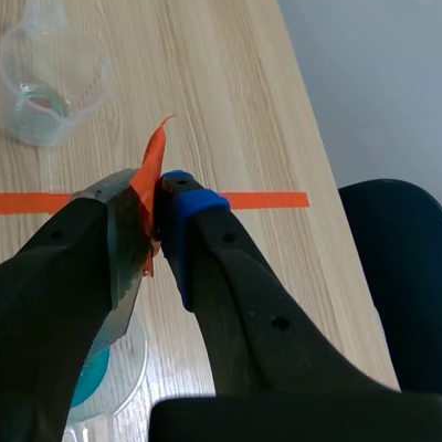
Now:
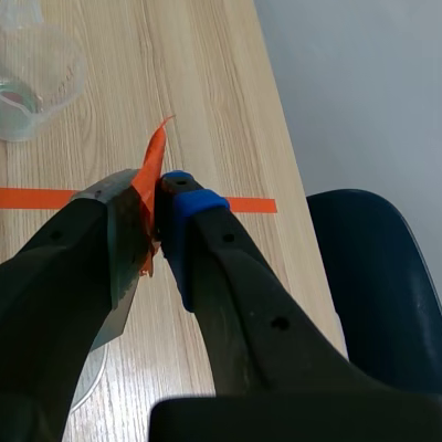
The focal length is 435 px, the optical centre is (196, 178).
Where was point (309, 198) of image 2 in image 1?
[342, 190]
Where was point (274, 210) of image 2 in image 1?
[306, 204]
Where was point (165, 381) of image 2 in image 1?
[204, 382]
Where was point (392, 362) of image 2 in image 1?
[436, 357]
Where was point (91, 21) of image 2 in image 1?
[113, 23]
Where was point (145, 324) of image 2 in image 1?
[182, 324]
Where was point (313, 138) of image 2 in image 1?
[340, 129]
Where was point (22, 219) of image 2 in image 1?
hidden
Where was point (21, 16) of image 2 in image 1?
[45, 21]
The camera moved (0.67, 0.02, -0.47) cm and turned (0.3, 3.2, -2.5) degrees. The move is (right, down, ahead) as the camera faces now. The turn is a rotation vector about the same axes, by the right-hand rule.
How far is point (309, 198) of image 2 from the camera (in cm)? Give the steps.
Match in image 1: (342, 190)
Lens distortion: small
Without the rotation = (342, 190) rotated by (-0.3, -3.2, 2.5) degrees = (315, 198)
Parallax in x = 315 − 309 = 6 px, too small to triangulate
Depth by eye ≈ 65.1 cm
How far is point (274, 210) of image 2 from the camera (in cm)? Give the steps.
Match in image 1: (306, 204)
Lens distortion: small
Without the rotation = (306, 204) rotated by (-0.3, -3.2, 2.5) degrees = (279, 210)
Parallax in x = 279 − 274 = 5 px, too small to triangulate
Depth by eye ≈ 57.5 cm
